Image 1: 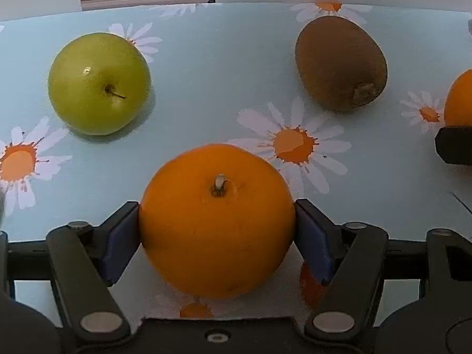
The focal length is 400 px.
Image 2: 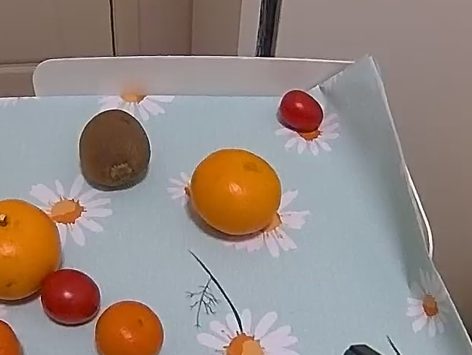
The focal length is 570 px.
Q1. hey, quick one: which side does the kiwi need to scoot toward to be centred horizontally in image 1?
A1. left

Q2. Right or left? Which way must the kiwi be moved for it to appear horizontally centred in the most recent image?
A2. right

